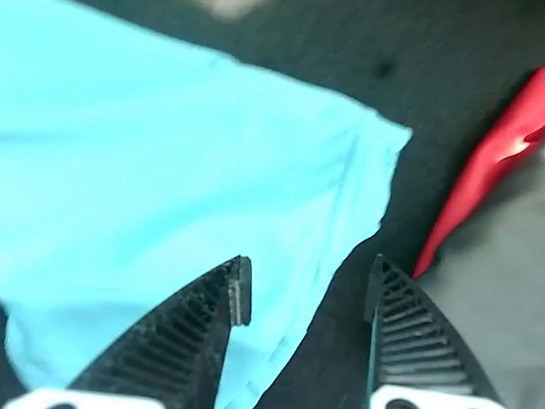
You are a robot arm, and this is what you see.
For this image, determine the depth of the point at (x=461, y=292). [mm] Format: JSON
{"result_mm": 207}

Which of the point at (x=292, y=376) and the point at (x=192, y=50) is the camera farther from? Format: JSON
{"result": "point at (x=292, y=376)"}

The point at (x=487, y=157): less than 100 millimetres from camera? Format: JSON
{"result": false}

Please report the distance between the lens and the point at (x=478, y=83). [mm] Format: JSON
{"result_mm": 230}

